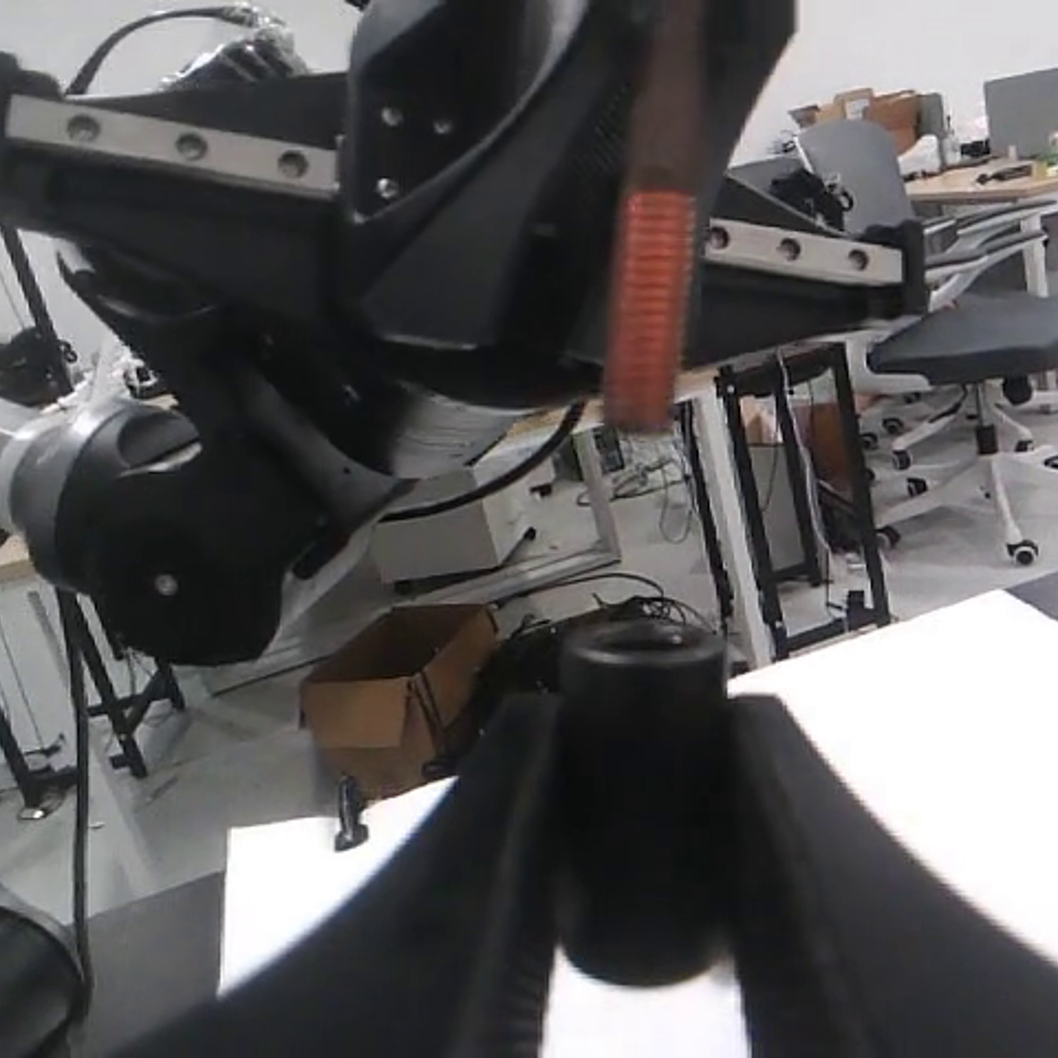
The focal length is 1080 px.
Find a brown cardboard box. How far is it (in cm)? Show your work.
Location: (386, 699)
Endpoints: (327, 757), (495, 629)
Size in pixels = √((495 − 327)² + (757 − 629)²) = 211 px
True size ≈ 43.7 cm
Depth = focal length × true size ÷ size in pixels = 1080 × 43.7 ÷ 211 = 223.7 cm
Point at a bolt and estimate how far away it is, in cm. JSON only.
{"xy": [82, 131], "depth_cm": 16.2}
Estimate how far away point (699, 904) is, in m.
0.11
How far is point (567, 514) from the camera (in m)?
3.65
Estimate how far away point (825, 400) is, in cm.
272.1
